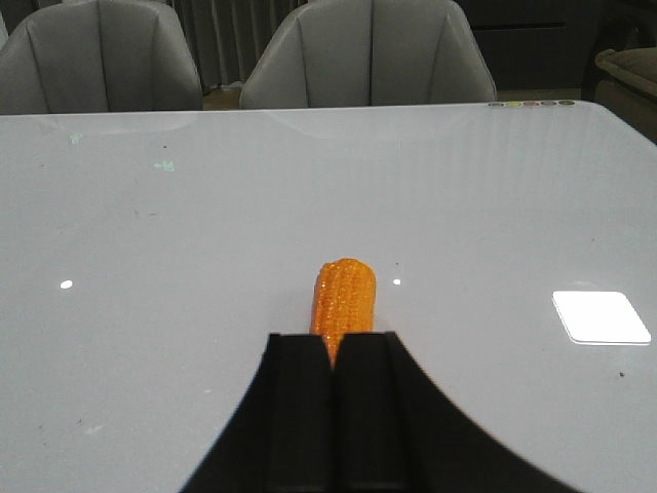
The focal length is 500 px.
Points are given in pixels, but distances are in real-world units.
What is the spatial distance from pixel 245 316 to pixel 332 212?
188mm

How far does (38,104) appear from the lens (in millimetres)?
1177

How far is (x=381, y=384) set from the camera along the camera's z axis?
0.316ft

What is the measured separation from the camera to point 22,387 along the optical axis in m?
0.343

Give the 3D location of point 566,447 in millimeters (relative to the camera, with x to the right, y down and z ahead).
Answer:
(135, 119, 286)

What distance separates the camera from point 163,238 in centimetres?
51.2

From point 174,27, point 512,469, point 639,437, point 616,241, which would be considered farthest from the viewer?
point 174,27

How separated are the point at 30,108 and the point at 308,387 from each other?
4.272ft

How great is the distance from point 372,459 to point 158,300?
1.228 feet

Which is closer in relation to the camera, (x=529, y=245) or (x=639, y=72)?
(x=529, y=245)

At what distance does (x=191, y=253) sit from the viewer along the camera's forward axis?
19.14 inches

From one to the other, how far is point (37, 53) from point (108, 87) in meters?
0.160

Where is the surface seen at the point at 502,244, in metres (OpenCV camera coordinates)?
(0.166, 0.010, 0.473)

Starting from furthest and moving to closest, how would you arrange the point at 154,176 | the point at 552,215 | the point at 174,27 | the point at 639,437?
1. the point at 174,27
2. the point at 154,176
3. the point at 552,215
4. the point at 639,437

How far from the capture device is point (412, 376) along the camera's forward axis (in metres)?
0.094

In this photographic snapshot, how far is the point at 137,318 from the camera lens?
0.402 meters

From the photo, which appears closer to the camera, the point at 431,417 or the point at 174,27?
the point at 431,417

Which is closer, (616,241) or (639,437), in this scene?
(639,437)

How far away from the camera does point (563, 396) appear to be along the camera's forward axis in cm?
31.6

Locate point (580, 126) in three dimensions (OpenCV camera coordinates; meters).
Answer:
(0.375, -0.158, 0.750)

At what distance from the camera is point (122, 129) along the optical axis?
834 mm

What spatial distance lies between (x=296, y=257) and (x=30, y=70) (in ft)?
3.353

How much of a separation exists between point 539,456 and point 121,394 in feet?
0.845
